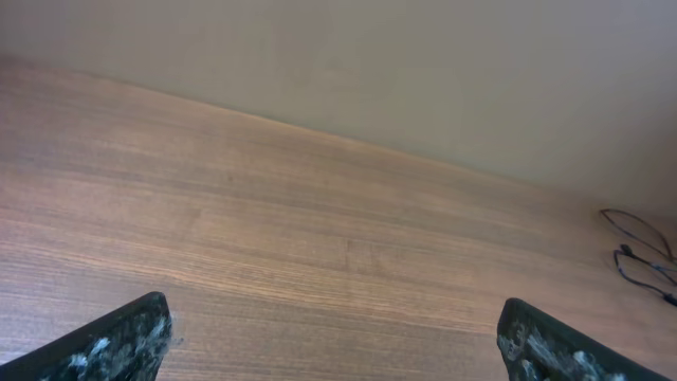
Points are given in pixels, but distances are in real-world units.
Please compute the straight-line distance between pixel <397, 41> and pixel <286, 235>.
Answer: Estimated: 0.372 m.
Compute the depth of pixel <507, 306> in camera coordinates.
Answer: I'd estimate 0.094 m.
Check which of pixel <396, 237> and pixel <553, 91> is farther from the camera.
Answer: Pixel <553, 91> is deeper.
Which is farther out, pixel <23, 166> or pixel <397, 41>?
Answer: The farther one is pixel <397, 41>.
Need depth of pixel <286, 235> from the camera.
Answer: I'd say 0.372 m.
Where along the depth axis is pixel <332, 124>, counting from the camera?
Answer: 0.627 m.
